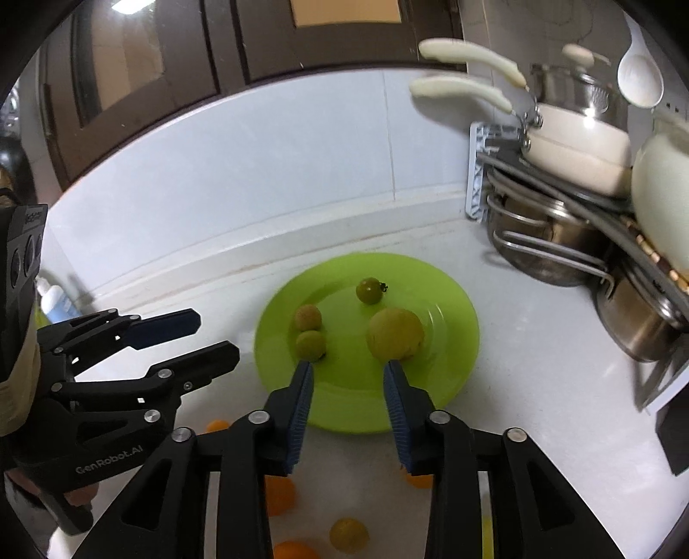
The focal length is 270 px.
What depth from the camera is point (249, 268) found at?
382mm

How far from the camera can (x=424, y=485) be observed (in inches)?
5.63

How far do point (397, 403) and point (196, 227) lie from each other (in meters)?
0.37

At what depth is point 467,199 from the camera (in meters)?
0.37

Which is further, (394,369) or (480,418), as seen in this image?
(480,418)

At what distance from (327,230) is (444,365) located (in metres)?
0.25

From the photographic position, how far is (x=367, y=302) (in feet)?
0.95

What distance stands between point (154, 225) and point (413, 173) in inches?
15.62

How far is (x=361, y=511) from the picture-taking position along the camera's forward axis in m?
0.15

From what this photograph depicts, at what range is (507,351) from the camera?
0.23 meters

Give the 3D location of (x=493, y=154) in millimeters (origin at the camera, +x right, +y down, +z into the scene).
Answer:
(201, -195, 288)

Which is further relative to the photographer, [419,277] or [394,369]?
[419,277]

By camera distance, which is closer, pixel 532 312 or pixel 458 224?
pixel 532 312

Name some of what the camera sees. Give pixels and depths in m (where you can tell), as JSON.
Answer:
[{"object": "small bottle", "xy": [56, 301]}, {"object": "lime-green plate", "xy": [457, 370], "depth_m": 0.204}, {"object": "dark stem", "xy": [384, 287], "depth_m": 0.296}, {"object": "large yellow-green fruit", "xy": [395, 333], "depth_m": 0.207}]

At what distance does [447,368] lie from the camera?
210 mm

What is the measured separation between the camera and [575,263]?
0.674ft

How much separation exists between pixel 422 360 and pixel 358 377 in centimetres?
6.0

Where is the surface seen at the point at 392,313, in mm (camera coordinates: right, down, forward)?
(37, 15, 217)
